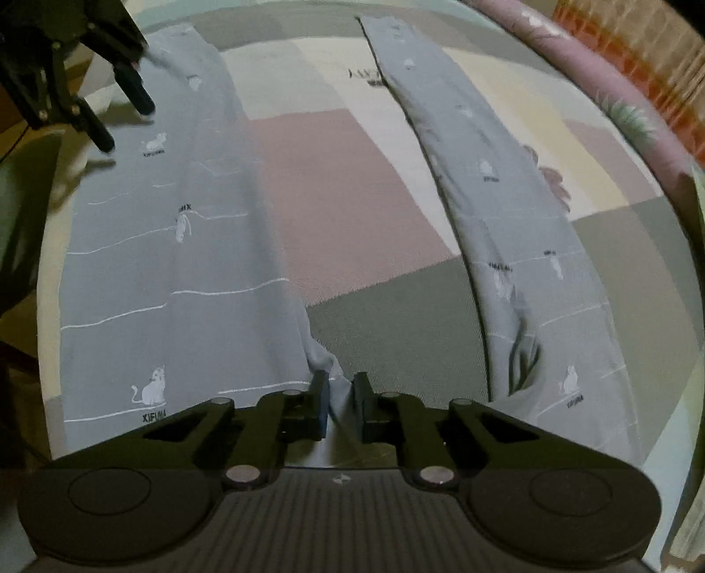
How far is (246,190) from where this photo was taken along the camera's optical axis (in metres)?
0.207

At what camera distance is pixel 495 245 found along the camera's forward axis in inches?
8.84

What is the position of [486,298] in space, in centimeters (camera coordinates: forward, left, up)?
(20.2, -9.3, 0.3)

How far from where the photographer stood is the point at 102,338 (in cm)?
15.1

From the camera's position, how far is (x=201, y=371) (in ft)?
0.494

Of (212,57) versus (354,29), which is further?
(354,29)

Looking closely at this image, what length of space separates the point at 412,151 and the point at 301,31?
0.911 feet

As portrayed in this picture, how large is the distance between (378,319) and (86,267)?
0.192m

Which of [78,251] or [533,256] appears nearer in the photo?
[78,251]

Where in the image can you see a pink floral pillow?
(617, 83)

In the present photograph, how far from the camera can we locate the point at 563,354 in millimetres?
196

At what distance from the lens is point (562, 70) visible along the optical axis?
1.696 ft

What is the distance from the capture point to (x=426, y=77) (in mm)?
319

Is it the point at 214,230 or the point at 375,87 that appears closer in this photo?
the point at 214,230

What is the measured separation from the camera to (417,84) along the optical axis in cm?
30.6

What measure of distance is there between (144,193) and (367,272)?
0.552 feet

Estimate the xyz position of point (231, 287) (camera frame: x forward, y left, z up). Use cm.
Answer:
(17.7, 6.4, 0.9)

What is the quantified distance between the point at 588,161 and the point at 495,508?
1.598ft
